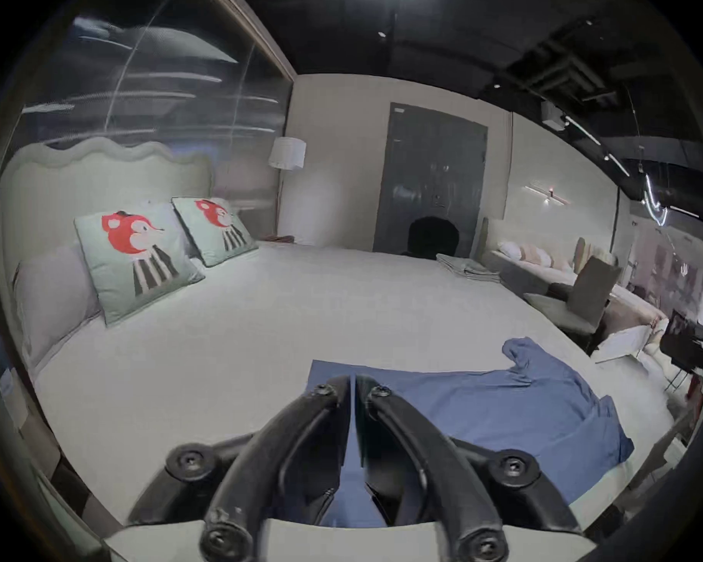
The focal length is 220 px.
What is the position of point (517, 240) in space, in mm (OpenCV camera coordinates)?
(2390, -604, 2521)

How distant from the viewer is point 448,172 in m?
2.56

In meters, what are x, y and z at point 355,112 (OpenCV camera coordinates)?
(0.043, -2.281, 2.368)

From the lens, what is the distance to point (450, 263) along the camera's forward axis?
1182 mm

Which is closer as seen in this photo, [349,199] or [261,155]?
[261,155]

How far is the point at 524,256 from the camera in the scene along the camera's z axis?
7.342 ft

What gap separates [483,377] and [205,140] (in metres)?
2.01

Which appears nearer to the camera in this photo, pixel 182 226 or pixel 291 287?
pixel 291 287

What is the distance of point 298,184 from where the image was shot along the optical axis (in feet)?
8.95

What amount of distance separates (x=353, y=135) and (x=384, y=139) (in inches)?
16.52

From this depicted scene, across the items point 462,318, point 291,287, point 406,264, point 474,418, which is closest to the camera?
point 474,418

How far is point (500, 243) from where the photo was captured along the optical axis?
257.0cm

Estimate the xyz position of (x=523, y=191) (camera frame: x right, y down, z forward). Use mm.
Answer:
(2631, -1409, 2487)

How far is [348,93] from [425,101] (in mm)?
1060

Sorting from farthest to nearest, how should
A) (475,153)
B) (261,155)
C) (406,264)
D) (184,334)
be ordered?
(475,153) > (261,155) > (406,264) > (184,334)

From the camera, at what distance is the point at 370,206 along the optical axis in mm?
2803

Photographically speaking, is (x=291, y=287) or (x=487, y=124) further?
(x=487, y=124)

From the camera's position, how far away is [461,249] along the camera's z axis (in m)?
2.93

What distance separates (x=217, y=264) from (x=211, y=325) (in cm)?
52.7

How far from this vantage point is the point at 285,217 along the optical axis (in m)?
2.88

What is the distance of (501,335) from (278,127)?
314.6 centimetres

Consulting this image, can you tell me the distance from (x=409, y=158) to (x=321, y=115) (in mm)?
1339

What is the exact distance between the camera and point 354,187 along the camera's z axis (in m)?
2.72
